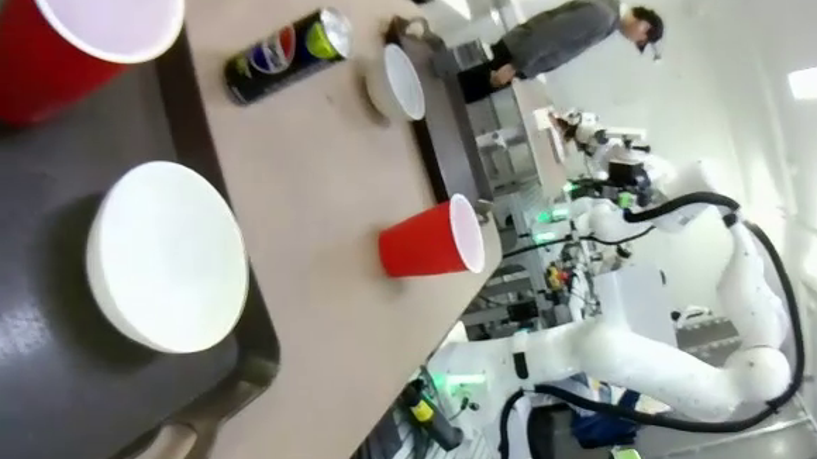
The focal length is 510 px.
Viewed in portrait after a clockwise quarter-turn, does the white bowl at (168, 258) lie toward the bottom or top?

Top.

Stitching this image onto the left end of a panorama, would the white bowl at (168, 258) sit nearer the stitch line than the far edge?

No.

